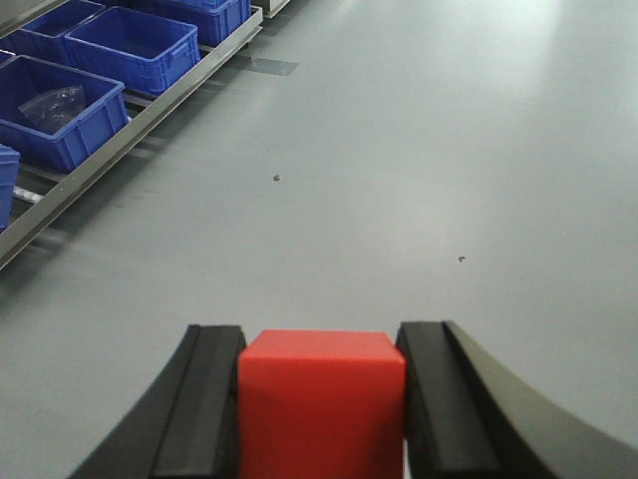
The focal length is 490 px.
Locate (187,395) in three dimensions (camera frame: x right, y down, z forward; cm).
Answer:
(-2.5, 3.4, 9.6)

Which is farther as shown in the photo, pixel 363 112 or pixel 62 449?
pixel 363 112

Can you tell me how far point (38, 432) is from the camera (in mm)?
1185

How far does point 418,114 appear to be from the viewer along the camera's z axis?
6.708 ft

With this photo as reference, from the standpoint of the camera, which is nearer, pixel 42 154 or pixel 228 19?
pixel 42 154

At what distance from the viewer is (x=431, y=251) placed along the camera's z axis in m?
1.482

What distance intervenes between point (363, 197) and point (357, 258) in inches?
11.35

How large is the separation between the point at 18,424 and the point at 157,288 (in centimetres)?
47.2

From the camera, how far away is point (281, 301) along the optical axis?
4.582ft

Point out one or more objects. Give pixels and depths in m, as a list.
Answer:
- red cube (322, 405): 0.106 m

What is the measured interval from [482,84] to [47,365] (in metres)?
1.943

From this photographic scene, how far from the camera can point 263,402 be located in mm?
106

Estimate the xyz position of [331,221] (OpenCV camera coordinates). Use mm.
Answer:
(43, -3, 1619)

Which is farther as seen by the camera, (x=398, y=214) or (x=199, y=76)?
(x=199, y=76)

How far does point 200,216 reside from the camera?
1.706 metres

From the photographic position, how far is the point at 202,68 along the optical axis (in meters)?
2.092

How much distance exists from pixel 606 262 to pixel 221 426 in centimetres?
154.4

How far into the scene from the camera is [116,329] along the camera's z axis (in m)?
1.381
